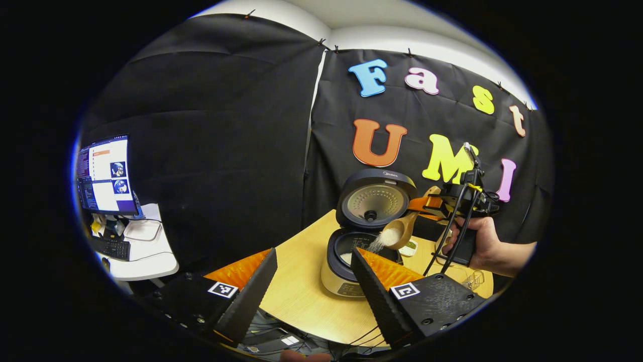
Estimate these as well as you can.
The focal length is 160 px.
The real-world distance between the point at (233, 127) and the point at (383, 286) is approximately 82.0 centimetres.
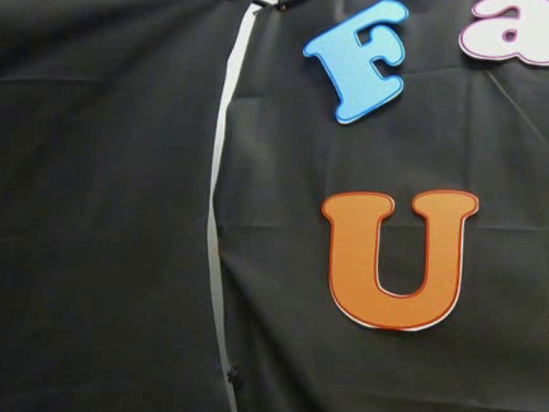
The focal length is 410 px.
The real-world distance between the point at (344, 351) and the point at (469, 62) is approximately 72.9 centimetres.
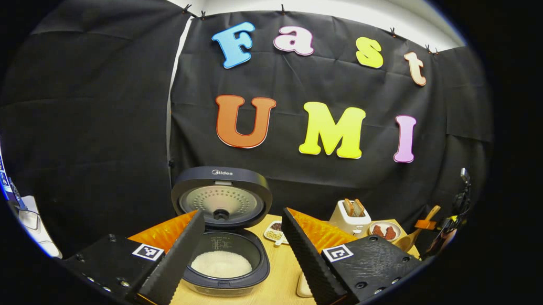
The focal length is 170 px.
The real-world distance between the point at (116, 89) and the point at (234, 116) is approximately 63.8 centimetres.
